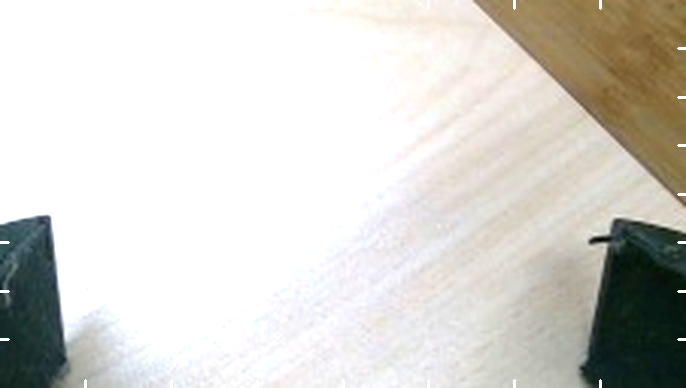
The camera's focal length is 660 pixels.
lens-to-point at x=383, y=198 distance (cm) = 11.6
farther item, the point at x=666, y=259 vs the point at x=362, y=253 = point at x=362, y=253
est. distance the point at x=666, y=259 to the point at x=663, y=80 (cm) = 4.3
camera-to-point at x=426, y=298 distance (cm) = 10.7
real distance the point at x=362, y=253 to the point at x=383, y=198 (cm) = 1.1
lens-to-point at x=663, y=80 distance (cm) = 11.2
